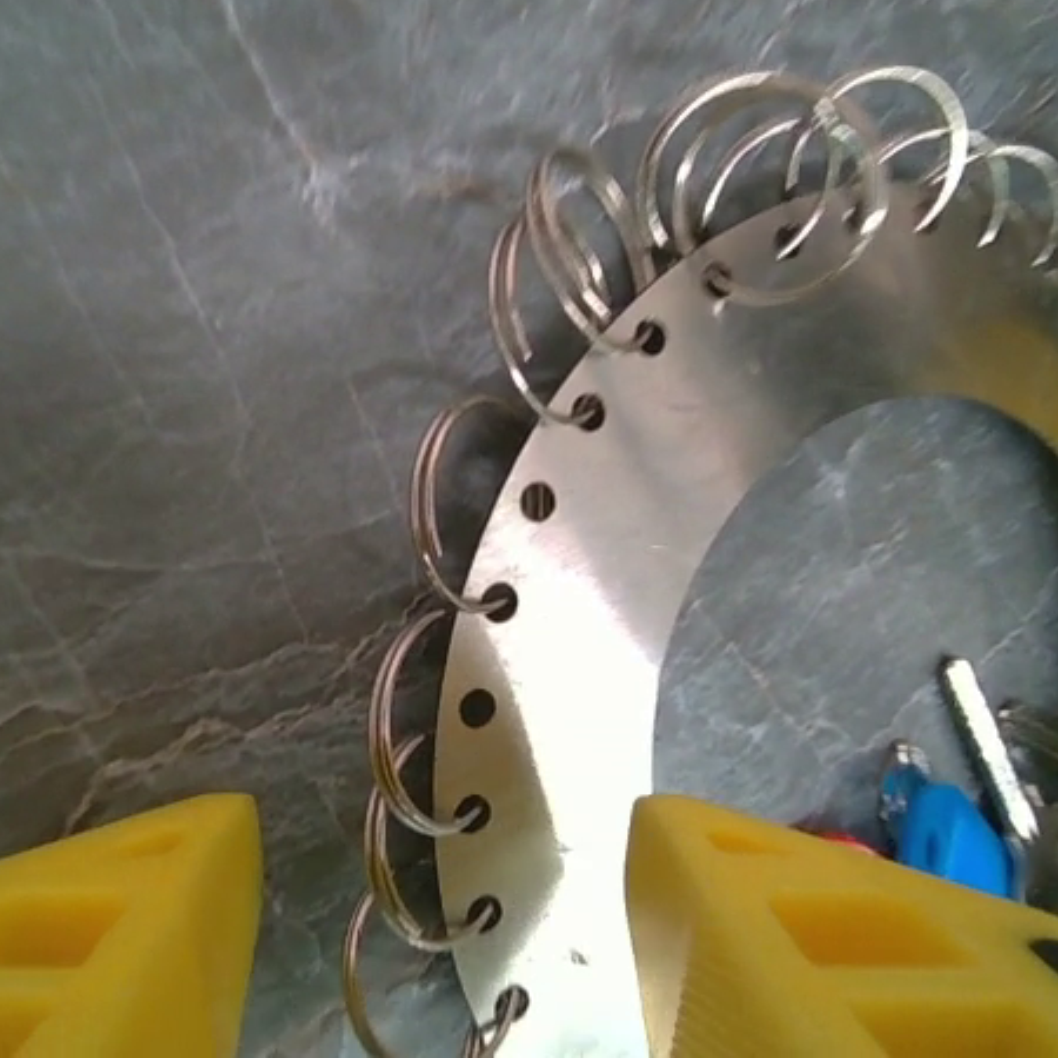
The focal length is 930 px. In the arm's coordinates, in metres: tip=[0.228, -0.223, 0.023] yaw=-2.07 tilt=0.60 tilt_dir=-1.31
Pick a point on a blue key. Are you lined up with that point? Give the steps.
Blue key: pixel (955, 835)
Where the gripper would land, going straight down: (411, 812)
Offset right in the picture ≈ 0.081 m
Offset up in the picture ≈ -0.016 m
Picture right, in the arm's axes = (cos(yaw), sin(yaw)) = (cos(-2.07), sin(-2.07)) = (-0.479, -0.878)
Picture up, in the arm's axes = (-sin(yaw), cos(yaw)) = (0.878, -0.479)
Move = offset right × picture right + offset up × picture up = 0.081 × (-0.479, -0.878) + (-0.016) × (0.878, -0.479) = (-0.053, -0.063) m
Target = tip + move = (0.228, -0.223) + (-0.053, -0.063) = (0.175, -0.286) m
Length of the move = √((-0.053)² + (-0.063)²) = 0.082 m
Lined up (within 0.02 m)? 0.082 ≥ 0.02, so no
